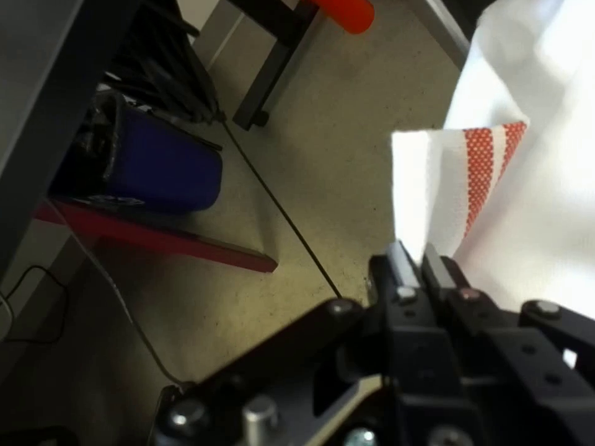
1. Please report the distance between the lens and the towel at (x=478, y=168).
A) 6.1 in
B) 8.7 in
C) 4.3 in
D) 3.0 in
A)
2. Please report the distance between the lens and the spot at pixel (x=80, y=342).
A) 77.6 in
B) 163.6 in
A)
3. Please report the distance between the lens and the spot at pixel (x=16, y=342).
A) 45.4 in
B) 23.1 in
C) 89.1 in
C)
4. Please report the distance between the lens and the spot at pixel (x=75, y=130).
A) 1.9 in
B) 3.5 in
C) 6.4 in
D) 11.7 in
C)
